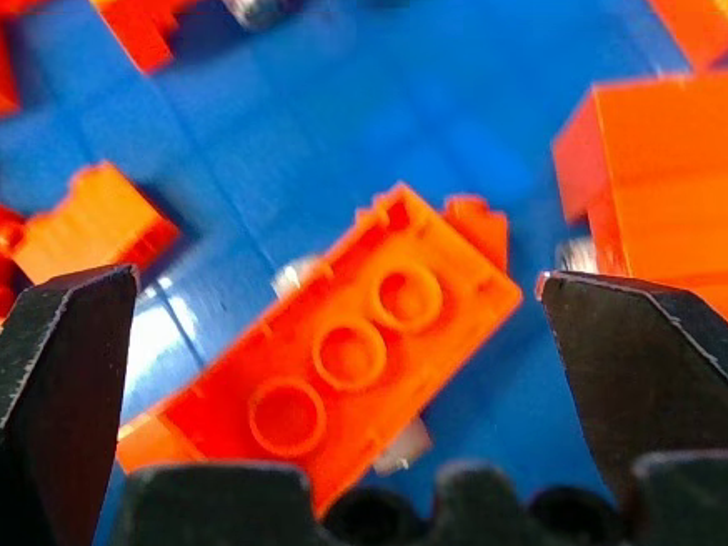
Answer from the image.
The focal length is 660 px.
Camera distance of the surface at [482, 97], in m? Seen from the camera, the surface at [482, 97] lies at a depth of 0.162 m.
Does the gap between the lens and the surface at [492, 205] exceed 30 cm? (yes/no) No
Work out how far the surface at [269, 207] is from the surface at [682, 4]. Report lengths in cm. Straight-line distance, the surface at [269, 207] to the surface at [682, 4]: 10.6 cm.
